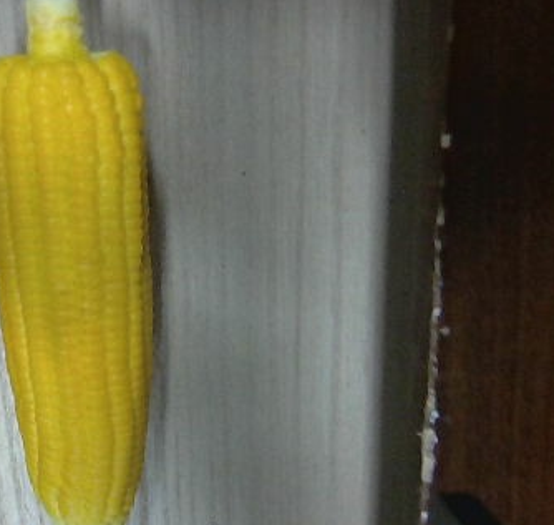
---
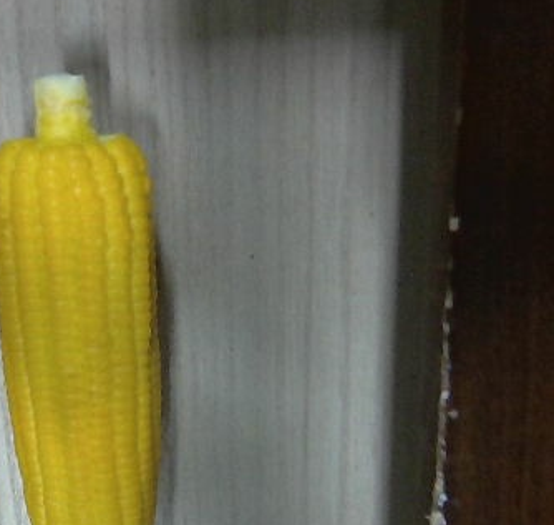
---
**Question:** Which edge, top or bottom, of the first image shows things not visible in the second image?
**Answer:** Bottom.

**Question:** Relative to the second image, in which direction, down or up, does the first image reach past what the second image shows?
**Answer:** Down.

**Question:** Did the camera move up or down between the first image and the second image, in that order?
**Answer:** Up.

